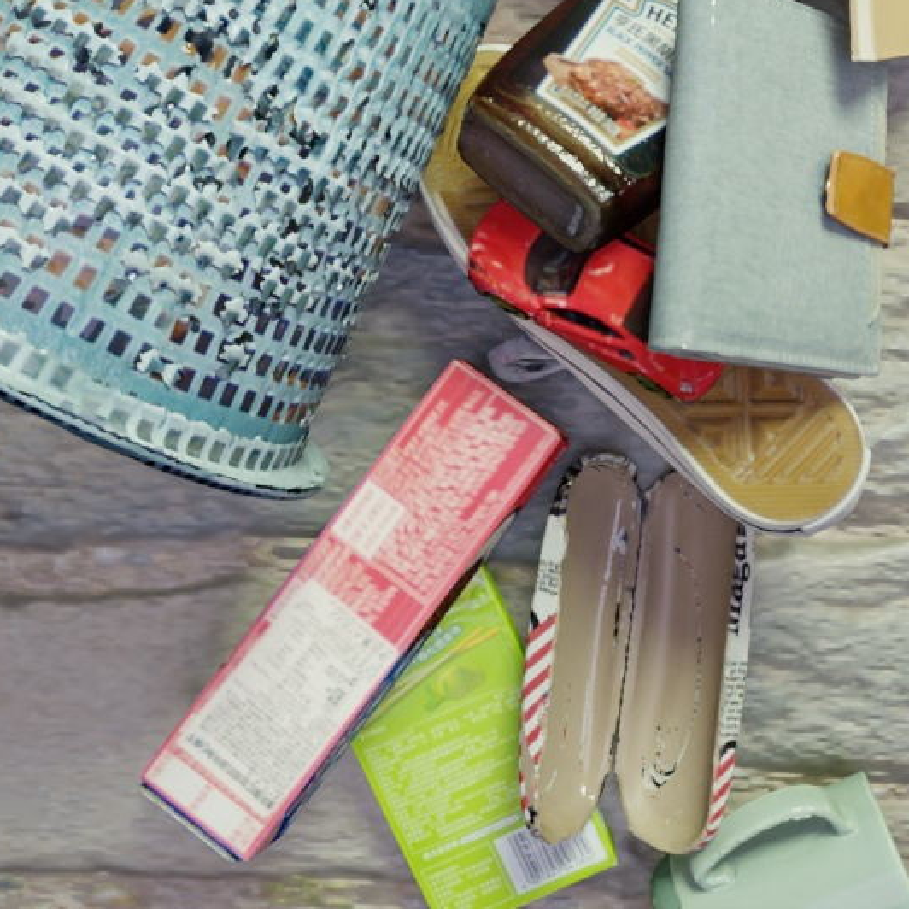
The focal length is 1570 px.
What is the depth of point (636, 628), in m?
0.615
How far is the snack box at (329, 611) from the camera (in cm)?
63.1
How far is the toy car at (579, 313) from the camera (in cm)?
57.5
